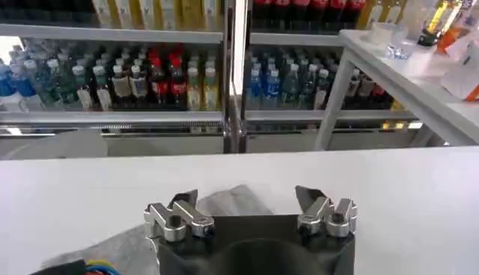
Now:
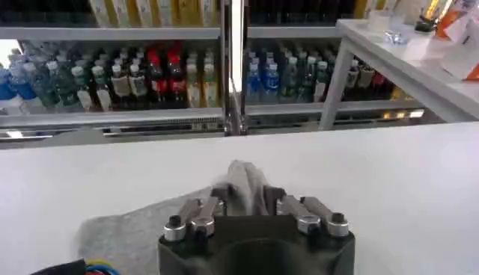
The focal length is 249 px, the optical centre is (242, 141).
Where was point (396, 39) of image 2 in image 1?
[397, 54]
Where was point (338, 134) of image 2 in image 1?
[338, 153]
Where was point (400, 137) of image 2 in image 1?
[397, 160]
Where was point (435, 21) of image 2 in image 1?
[438, 34]
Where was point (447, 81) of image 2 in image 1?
[447, 100]
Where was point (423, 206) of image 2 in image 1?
[418, 235]
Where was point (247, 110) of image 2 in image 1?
[247, 115]
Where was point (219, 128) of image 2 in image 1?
[218, 132]
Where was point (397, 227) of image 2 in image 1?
[392, 257]
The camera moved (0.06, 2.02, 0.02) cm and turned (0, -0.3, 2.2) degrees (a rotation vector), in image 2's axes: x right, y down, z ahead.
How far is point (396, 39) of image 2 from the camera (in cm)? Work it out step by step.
In image 1: (397, 54)
Lens distortion: small
Corrected for the turn = (397, 54) rotated by (0, 0.3, -2.2) degrees = (395, 48)
Shift in y = 48 - 39 = 9 px, too small to triangulate
Depth by eye ≈ 60.4 cm
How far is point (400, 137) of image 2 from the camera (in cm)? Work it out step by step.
In image 1: (397, 160)
Lens distortion: small
Corrected for the turn = (397, 160) rotated by (0, 0.3, -2.2) degrees = (399, 154)
Shift in y = 154 - 137 = 17 px
Pixels from centre = 154 - 141 = 13 px
Depth = (focal length × move down - pixels from centre × move ahead) / shift = (249 × 2.02 - 13 × 0.02) / 17 = (502.98 - 0.26) / 17 = 502.72 / 17 = 29.6 cm
